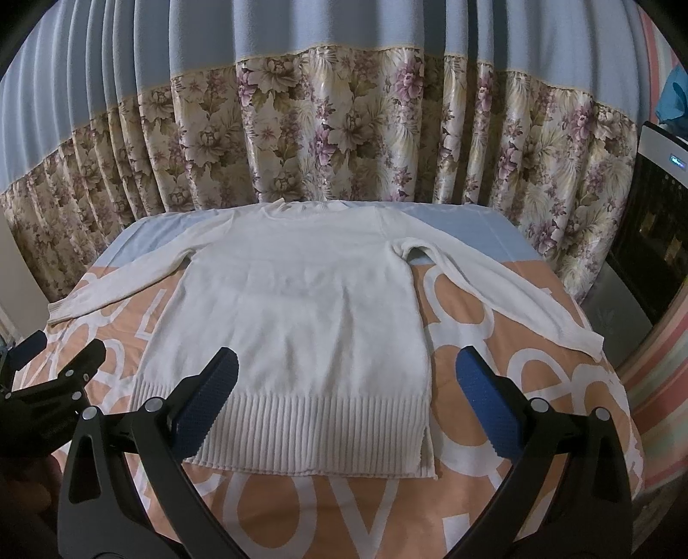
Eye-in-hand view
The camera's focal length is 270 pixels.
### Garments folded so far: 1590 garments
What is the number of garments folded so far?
So far, 1590 garments have been folded.

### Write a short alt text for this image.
White sweater laid flat before robot grippers

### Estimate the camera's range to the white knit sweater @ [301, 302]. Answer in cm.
35.1 centimetres.

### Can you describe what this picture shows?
A white long-sleeved sweater is spread out on an orange, white and blue cloth in front of floral and blue curtains, with black gripper parts in the foreground.

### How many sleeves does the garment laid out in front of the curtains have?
It has two sleeves.

